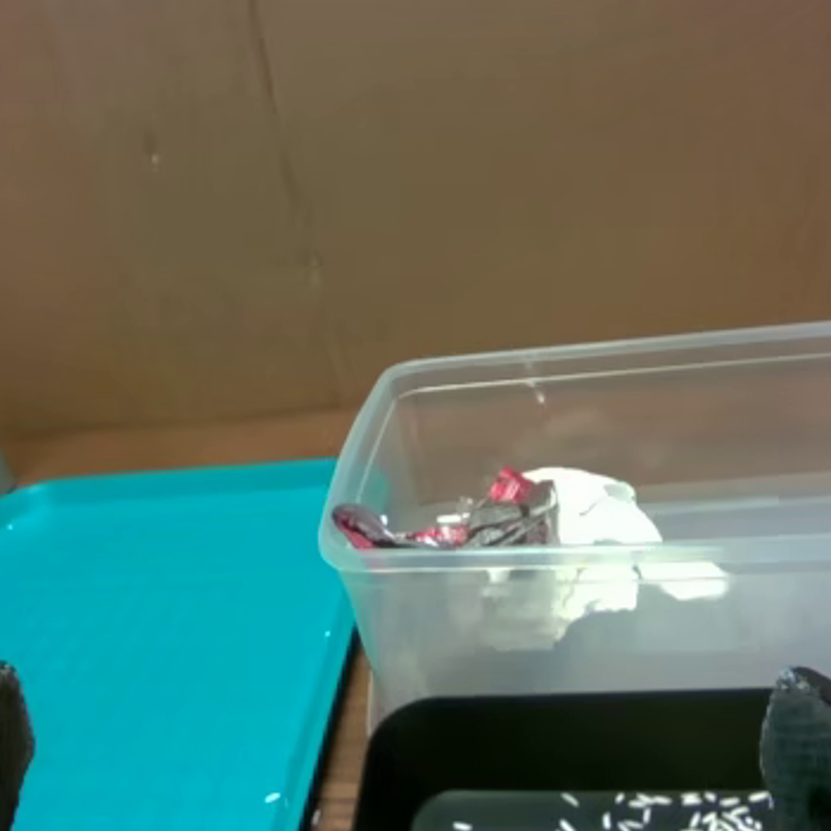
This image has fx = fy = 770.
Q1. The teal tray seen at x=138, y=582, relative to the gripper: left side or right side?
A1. left

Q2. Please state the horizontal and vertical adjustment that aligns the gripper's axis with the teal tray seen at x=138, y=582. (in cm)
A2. left by 15.3; down by 20.5

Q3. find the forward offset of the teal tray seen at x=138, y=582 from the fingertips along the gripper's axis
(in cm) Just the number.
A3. 30.4

